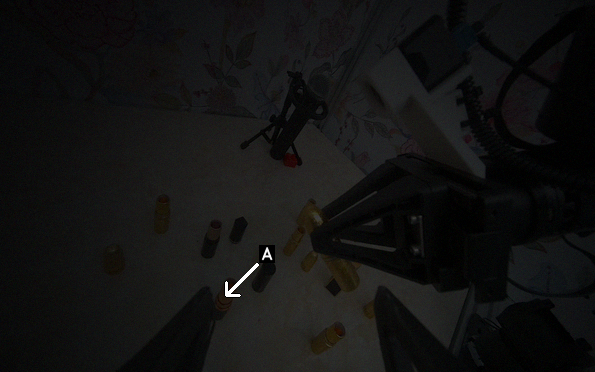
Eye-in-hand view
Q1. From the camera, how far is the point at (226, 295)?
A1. 22.4 cm.

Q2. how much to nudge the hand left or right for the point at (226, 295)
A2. Left 7.3 cm.

